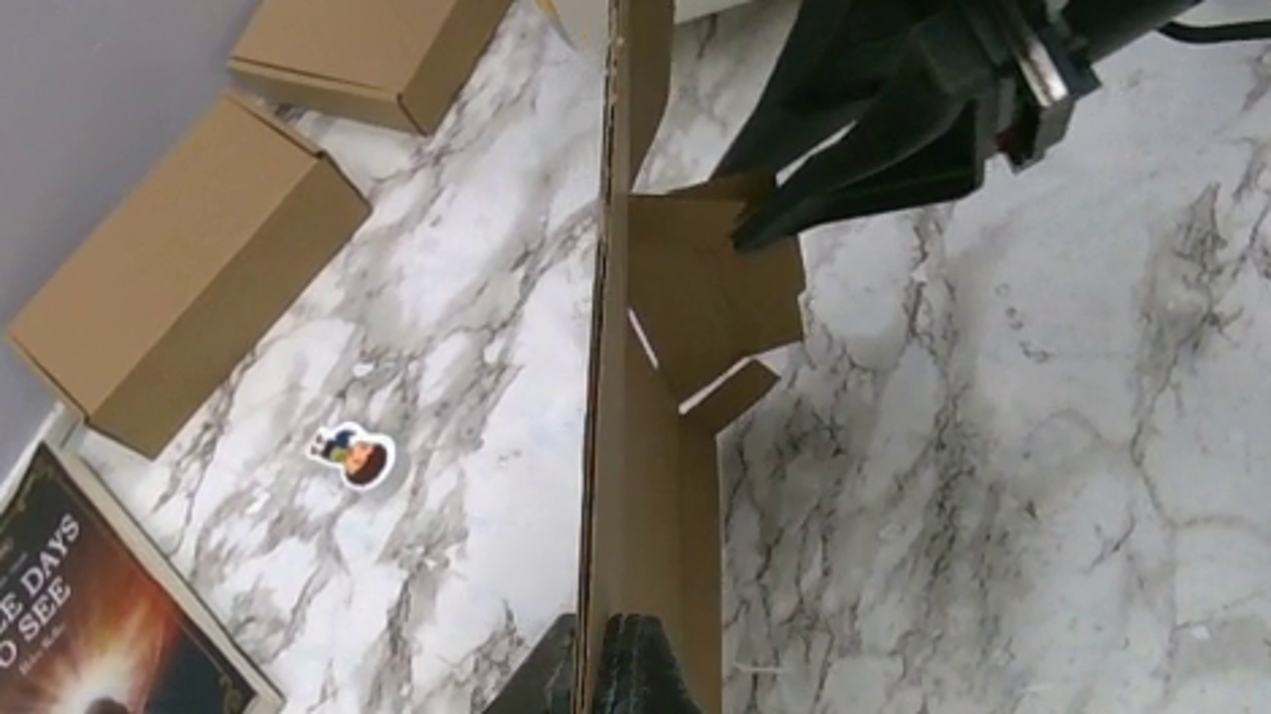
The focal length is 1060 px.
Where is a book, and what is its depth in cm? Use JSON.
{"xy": [66, 669], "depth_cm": 52.2}
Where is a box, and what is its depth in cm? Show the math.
Position in the image: (179, 279)
Opposite edges: (71, 402), (306, 141)
Size in pixels = √((306 - 71)² + (402 - 141)²) = 351 px
Real size ≈ 17.8 cm
Depth = focal length · real size / size in pixels = 1060 · 17.8 / 351 = 53.8 cm
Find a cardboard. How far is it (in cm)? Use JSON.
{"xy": [685, 312], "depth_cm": 38.4}
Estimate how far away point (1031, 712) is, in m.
0.408
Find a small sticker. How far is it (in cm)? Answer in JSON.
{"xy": [350, 447], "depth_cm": 51.5}
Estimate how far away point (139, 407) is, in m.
0.540
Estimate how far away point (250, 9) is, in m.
0.630
